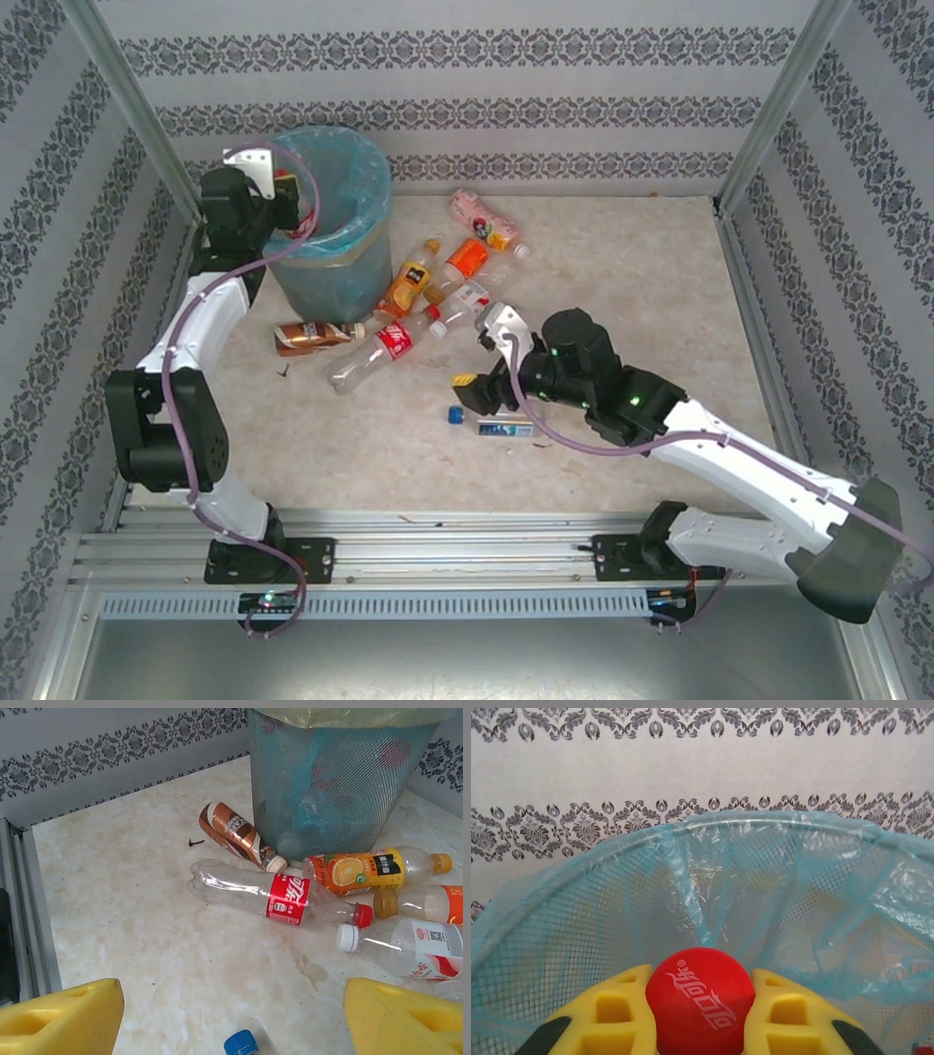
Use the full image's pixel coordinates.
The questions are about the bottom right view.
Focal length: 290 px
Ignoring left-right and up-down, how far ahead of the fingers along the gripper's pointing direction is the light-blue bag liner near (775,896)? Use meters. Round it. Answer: Roughly 0.11 m.
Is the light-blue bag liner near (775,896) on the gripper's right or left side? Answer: Looks like right.
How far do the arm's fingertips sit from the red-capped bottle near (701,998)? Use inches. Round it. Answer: Looks like 1 in.
